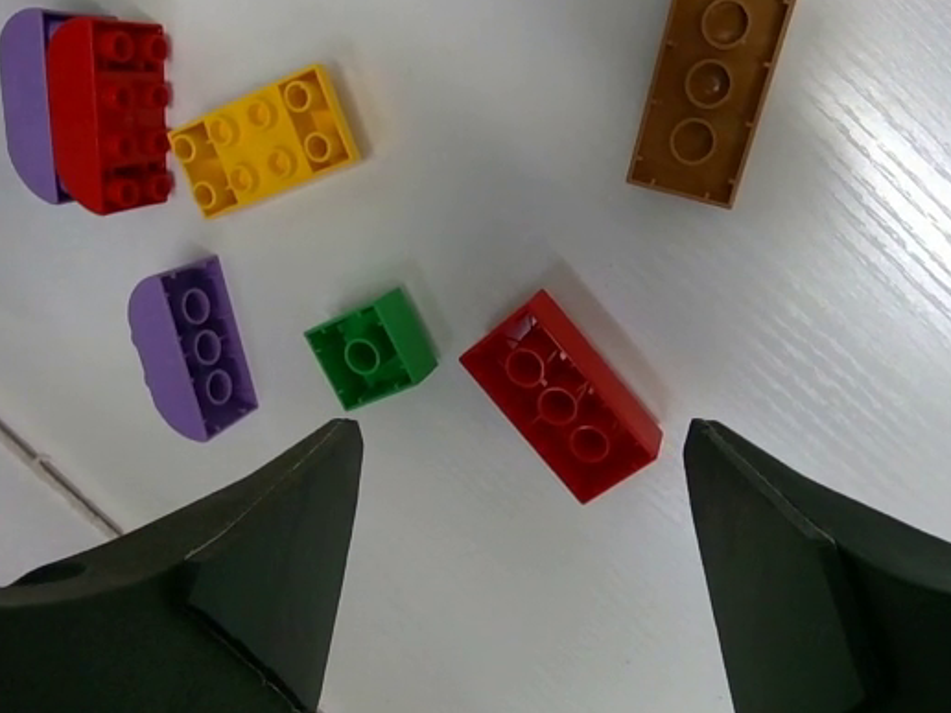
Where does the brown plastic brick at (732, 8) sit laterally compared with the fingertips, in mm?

Right 57 mm

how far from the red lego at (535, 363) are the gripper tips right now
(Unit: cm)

8.7 cm

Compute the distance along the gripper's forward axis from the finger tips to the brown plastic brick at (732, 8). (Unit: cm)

11.1 cm

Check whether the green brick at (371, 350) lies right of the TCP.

No

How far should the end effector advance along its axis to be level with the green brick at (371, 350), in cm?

8.0 cm

